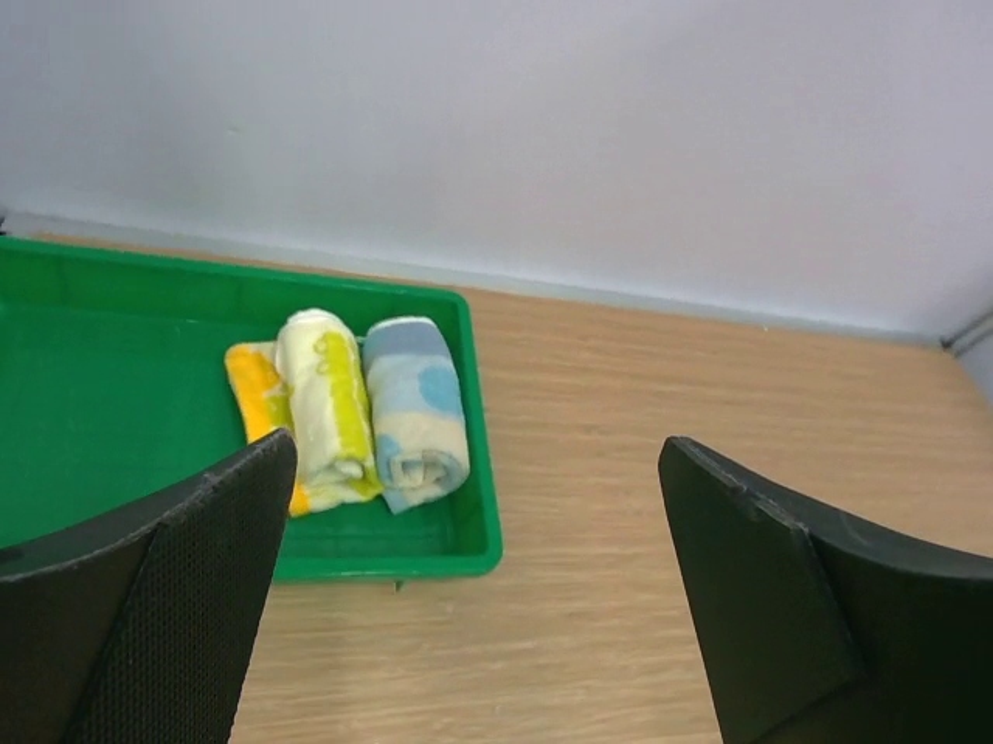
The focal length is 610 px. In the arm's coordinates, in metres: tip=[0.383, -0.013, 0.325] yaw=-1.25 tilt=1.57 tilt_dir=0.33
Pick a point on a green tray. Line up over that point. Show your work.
Green tray: at (118, 406)
Spot straight below the gripper: (350, 709)
Gap right in the picture ~ -0.194 m
Gap up in the picture ~ 0.180 m
Picture right, in the arm's axes = (cos(yaw), sin(yaw)) = (cos(-1.25), sin(-1.25)) = (0.315, -0.949)
Picture up, in the arm's axes = (-sin(yaw), cos(yaw)) = (0.949, 0.315)
Move = gap right * picture right + gap up * picture up = -0.194 * (0.315, -0.949) + 0.180 * (0.949, 0.315) = (0.110, 0.241) m
Goal = tip + move = (0.383, -0.013) + (0.110, 0.241) = (0.493, 0.228) m
Distance to move = sqrt(0.110**2 + 0.241**2) = 0.265 m
Lined up already (within 0.02 m)? 0.265 >= 0.02, so no
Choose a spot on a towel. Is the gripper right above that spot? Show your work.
Towel: at (419, 419)
Spot straight below the gripper: (350, 709)
Gap right in the picture ~ 0.015 m
Gap up in the picture ~ 0.169 m
Picture right, in the arm's axes = (cos(yaw), sin(yaw)) = (cos(-1.25), sin(-1.25)) = (0.315, -0.949)
Picture up, in the arm's axes = (-sin(yaw), cos(yaw)) = (0.949, 0.315)
Move = gap right * picture right + gap up * picture up = 0.015 * (0.315, -0.949) + 0.169 * (0.949, 0.315) = (0.165, 0.039) m
Goal = tip + move = (0.383, -0.013) + (0.165, 0.039) = (0.548, 0.026) m
Distance to move = sqrt(0.165**2 + 0.039**2) = 0.170 m
Lined up (within 0.02 m)? 0.170 >= 0.02, so no
